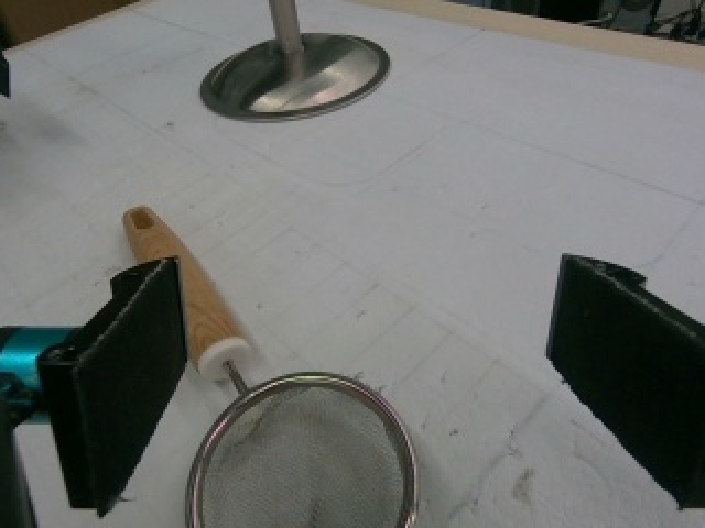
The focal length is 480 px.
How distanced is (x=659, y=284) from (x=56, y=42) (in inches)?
22.79

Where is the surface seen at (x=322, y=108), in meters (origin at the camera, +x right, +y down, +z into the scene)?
(-0.021, -0.105, 0.321)

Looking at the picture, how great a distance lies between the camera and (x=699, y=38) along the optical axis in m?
1.645

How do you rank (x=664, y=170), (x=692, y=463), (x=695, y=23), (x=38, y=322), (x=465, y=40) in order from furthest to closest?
1. (x=695, y=23)
2. (x=465, y=40)
3. (x=664, y=170)
4. (x=38, y=322)
5. (x=692, y=463)

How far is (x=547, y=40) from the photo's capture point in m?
0.370

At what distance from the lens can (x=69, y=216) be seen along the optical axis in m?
0.266

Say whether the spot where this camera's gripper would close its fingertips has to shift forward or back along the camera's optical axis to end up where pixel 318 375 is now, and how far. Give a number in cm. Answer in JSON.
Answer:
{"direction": "forward", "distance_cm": 4.9}

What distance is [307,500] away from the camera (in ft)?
0.489

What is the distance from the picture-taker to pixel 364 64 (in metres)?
0.358

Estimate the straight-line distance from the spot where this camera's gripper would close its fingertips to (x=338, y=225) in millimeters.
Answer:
130

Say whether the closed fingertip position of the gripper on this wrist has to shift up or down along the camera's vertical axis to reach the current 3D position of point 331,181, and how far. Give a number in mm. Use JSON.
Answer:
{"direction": "up", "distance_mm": 52}

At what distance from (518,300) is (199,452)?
5.25 inches

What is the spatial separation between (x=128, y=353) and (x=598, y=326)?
3.19 inches

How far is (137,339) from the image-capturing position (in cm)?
7.7

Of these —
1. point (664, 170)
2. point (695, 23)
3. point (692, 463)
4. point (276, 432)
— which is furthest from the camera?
point (695, 23)

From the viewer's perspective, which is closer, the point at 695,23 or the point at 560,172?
the point at 560,172

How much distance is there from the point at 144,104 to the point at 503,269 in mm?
300

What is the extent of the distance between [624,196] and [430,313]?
118 millimetres

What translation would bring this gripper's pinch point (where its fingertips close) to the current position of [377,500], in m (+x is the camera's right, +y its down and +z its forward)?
(0.007, 0.066, 0.035)

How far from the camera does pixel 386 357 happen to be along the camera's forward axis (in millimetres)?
184

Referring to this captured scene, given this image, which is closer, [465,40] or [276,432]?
[276,432]

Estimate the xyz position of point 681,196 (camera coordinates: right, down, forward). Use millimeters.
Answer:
(153, -31, 234)

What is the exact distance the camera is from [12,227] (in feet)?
0.863

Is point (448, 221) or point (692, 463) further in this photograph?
point (448, 221)

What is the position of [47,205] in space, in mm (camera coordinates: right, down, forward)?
(-185, -35, 275)

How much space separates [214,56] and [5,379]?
409 millimetres

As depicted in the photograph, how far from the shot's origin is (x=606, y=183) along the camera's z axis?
0.801 ft
